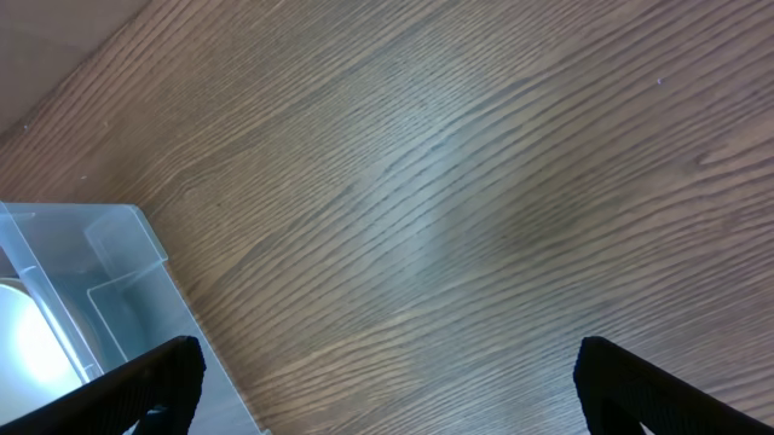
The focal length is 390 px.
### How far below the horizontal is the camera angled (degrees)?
Around 76 degrees.

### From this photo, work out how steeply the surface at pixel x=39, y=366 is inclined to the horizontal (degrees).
Around 23 degrees.

